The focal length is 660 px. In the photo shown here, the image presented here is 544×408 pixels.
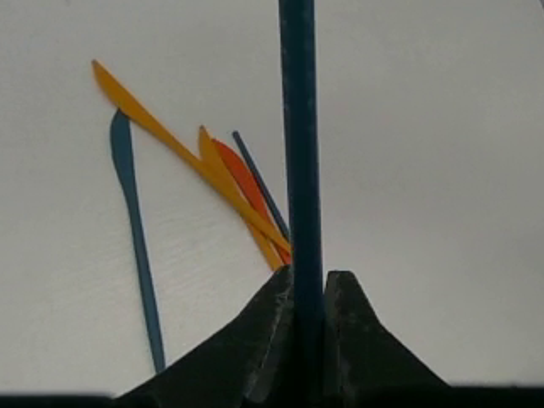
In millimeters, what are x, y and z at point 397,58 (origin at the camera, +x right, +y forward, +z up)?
(110, 569, 127)

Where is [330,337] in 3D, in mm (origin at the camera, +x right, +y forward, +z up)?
(10, 107, -22)

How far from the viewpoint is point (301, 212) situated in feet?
0.370

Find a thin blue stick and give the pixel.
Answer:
[296,77]

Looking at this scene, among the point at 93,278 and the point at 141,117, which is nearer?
the point at 93,278

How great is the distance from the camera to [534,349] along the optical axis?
0.562 m

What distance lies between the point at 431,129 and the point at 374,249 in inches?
5.09

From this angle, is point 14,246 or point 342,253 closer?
point 14,246

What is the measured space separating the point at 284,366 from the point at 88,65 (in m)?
0.383

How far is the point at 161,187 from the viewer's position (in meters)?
0.449

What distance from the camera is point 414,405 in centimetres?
3.8

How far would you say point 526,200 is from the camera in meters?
0.601

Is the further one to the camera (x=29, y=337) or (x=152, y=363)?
(x=152, y=363)

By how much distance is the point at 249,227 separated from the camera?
1.534 feet

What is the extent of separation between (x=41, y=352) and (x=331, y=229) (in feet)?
0.712

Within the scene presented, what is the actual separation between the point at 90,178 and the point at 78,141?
0.082 ft

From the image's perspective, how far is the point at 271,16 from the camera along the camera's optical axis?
0.520 m

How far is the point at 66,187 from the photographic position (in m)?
0.422
